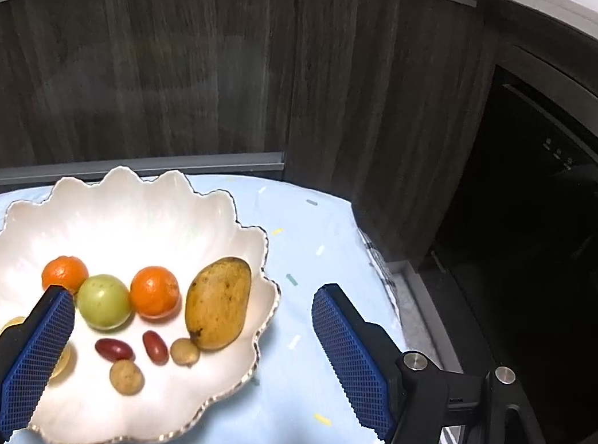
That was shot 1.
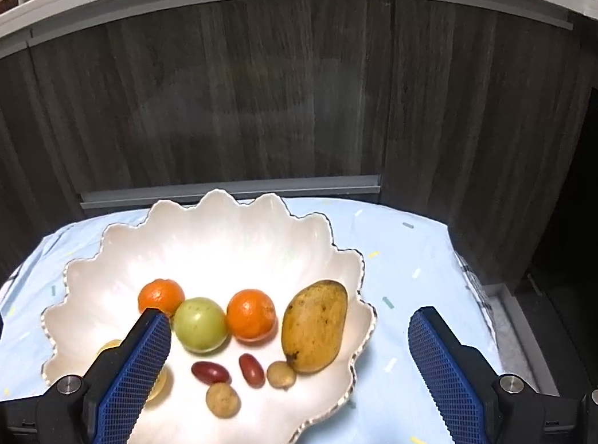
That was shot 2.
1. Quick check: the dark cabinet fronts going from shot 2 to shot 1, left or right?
Left
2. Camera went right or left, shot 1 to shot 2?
Left
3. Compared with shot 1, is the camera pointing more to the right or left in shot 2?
Left
